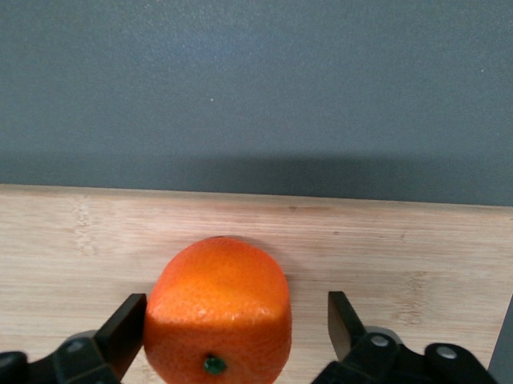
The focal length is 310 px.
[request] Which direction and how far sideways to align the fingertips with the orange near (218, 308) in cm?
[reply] 0.6 centimeters left
